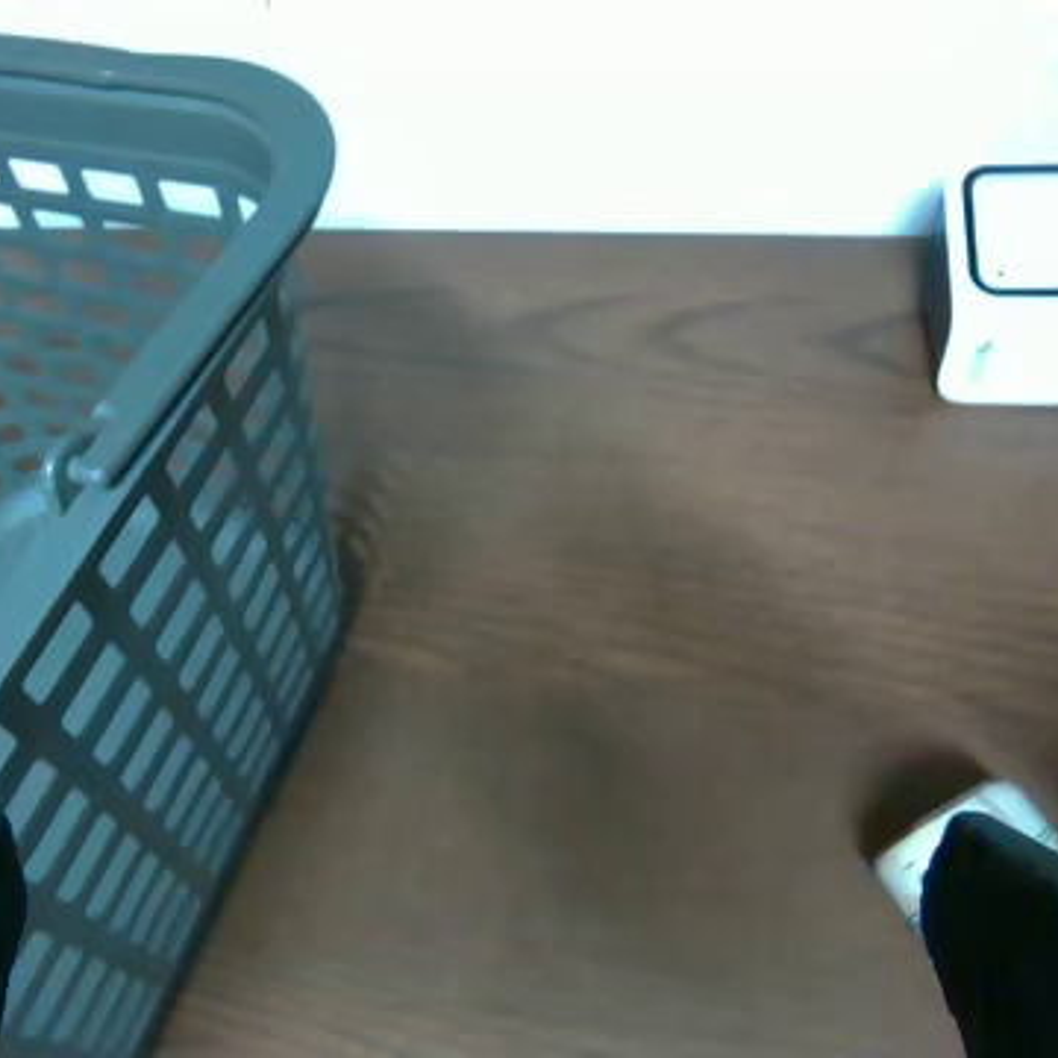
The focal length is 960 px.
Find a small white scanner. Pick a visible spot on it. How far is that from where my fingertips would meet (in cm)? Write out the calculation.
Where the fingertips would meet: at (456, 868), depth ≈ 9.5 cm
Small white scanner: at (1024, 268), depth ≈ 51.3 cm
Forward = object depth - fingertip depth = 51.3 - 9.5 = 41.8 cm
Right of the fingertips ≈ 30.3 cm
Down from the fingertips ≈ -17.5 cm
Distance = sqrt(forward^2 + right^2 + down^2) = sqrt(41.8^2 + 30.3^2 + (-17.5)^2) = 54.5 cm
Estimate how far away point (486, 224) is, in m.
0.687
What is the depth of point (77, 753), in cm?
26.6
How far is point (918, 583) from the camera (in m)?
0.490
